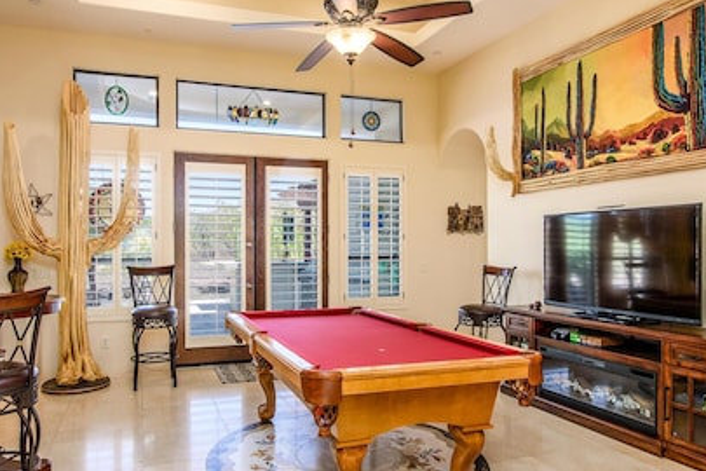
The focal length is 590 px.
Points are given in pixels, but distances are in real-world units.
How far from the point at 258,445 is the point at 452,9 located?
3286mm

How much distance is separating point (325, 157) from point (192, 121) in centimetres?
170

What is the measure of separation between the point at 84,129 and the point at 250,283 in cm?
255

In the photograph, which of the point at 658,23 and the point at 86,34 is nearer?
the point at 658,23

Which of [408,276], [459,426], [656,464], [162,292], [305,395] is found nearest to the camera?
[305,395]

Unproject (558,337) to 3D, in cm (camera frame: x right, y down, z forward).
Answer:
(175, 86, 504)

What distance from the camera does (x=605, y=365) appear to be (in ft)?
15.1

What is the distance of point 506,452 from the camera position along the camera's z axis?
415 cm

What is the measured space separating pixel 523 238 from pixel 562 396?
1.87 m

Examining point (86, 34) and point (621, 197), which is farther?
point (86, 34)

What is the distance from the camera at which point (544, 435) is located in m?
4.53

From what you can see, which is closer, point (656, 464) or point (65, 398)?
point (656, 464)

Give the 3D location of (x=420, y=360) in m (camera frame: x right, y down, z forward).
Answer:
(0.36, 0.66, 3.18)

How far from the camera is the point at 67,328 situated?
6.13 m

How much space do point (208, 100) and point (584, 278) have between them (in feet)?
15.6

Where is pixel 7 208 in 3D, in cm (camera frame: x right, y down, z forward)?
(-350, -28, 602)

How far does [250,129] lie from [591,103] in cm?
399

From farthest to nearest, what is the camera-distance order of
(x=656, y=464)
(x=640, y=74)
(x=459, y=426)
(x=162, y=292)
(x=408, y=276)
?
(x=408, y=276) → (x=162, y=292) → (x=640, y=74) → (x=656, y=464) → (x=459, y=426)

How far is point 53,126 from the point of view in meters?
6.47

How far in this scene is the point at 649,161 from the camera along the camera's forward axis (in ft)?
15.4

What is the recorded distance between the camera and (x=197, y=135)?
7.03 m

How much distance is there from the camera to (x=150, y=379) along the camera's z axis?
6.37 metres

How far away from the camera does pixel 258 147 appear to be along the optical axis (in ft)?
23.9
